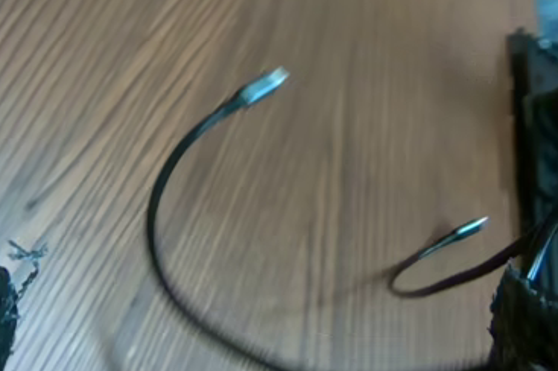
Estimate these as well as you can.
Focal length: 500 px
Relative to the end effector, the silver-tipped plug at (279, 75) falls on the right.
